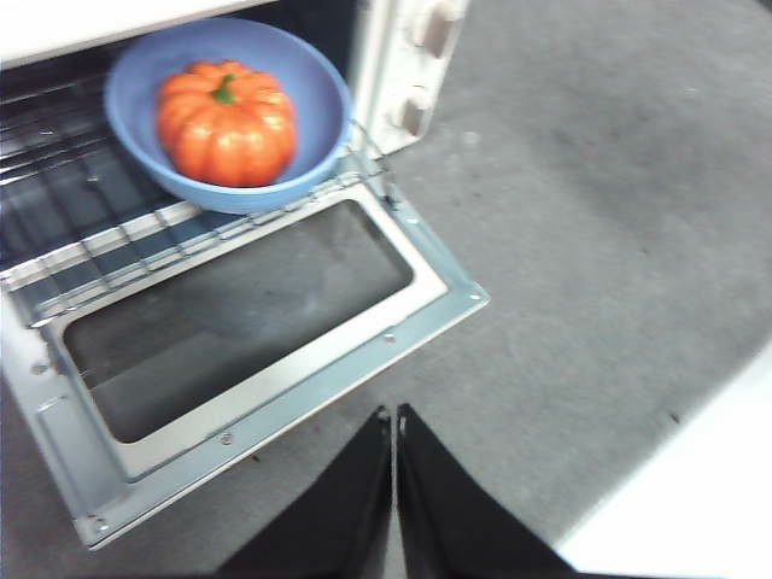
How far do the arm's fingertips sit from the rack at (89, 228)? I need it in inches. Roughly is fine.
13in
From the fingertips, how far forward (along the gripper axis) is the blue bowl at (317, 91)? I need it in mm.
281mm
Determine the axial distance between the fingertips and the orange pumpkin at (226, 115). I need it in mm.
218mm
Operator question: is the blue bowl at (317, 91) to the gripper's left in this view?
yes
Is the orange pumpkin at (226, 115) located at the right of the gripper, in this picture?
no
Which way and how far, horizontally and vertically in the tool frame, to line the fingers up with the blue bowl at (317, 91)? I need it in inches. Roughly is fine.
left 2in; up 3in
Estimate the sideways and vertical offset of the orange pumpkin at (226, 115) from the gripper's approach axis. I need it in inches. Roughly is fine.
left 4in; up 2in
